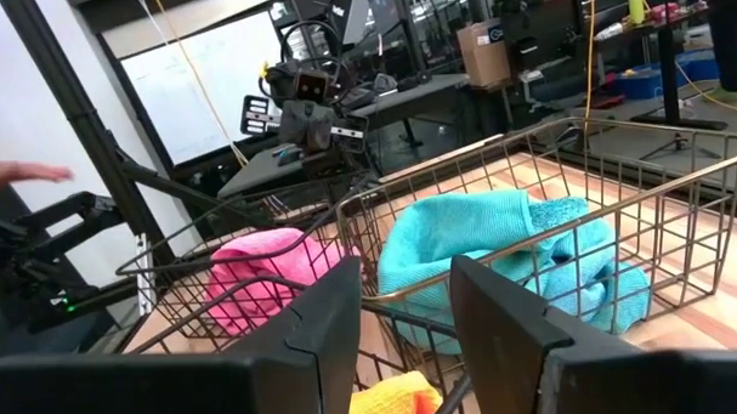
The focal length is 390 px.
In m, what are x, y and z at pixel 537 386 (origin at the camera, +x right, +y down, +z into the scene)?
(0.026, 0.028, 0.061)

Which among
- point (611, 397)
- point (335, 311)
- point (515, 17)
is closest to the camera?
point (611, 397)

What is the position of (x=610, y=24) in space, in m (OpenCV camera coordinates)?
(1.496, -1.130, 2.396)

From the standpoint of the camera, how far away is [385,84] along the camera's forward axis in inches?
57.51

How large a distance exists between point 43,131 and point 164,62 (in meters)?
1.340

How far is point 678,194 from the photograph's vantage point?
0.448 meters

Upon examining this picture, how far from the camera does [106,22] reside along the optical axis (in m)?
3.679

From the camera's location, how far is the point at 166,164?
3.783 m

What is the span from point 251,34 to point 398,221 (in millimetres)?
4078

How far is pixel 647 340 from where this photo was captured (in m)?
0.288

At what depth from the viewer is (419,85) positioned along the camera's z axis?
1270 mm

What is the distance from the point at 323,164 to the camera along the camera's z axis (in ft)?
2.404

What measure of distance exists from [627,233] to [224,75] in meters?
3.988

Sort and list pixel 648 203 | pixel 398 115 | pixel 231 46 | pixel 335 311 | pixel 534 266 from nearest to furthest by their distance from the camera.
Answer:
1. pixel 335 311
2. pixel 534 266
3. pixel 648 203
4. pixel 398 115
5. pixel 231 46

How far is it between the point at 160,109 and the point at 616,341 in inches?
166.23

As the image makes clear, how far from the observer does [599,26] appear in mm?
2396

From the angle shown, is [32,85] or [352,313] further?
[32,85]

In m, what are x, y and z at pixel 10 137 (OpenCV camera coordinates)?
(-2.241, -0.433, 2.448)

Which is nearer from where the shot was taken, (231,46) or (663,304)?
(663,304)

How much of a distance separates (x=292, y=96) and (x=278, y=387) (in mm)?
608

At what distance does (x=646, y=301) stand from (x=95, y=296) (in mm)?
937

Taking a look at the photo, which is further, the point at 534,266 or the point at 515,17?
the point at 515,17

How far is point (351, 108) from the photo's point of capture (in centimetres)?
122.9
